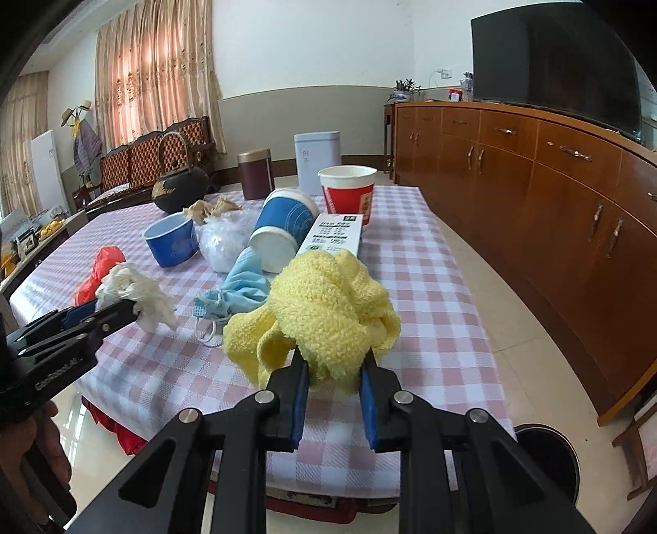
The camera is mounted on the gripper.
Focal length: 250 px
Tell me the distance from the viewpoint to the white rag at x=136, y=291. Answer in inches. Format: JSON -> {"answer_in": 5.5}
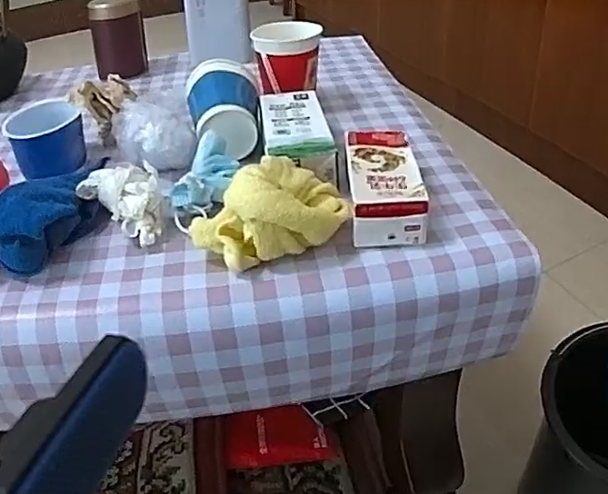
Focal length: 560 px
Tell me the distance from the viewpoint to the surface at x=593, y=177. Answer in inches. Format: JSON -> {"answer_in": 44.7}
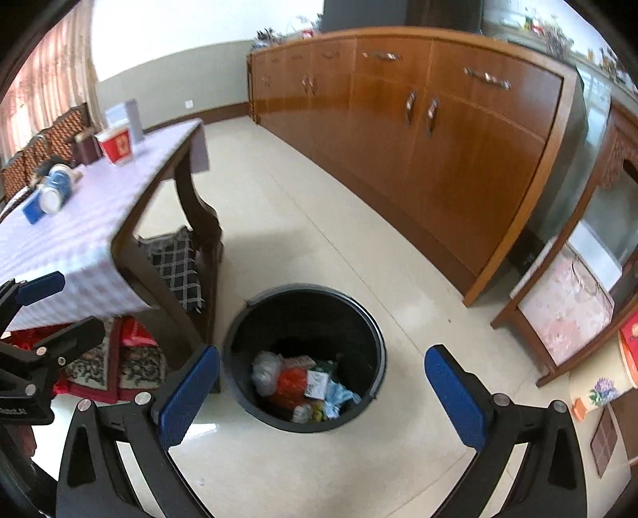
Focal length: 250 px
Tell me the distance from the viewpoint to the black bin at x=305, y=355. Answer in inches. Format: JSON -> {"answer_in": 21.0}
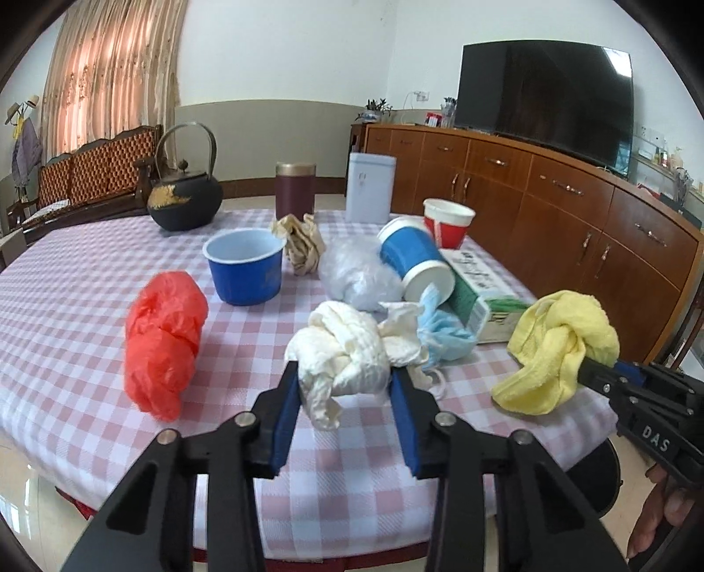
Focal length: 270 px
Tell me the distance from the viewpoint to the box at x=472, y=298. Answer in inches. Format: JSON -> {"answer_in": 8.6}
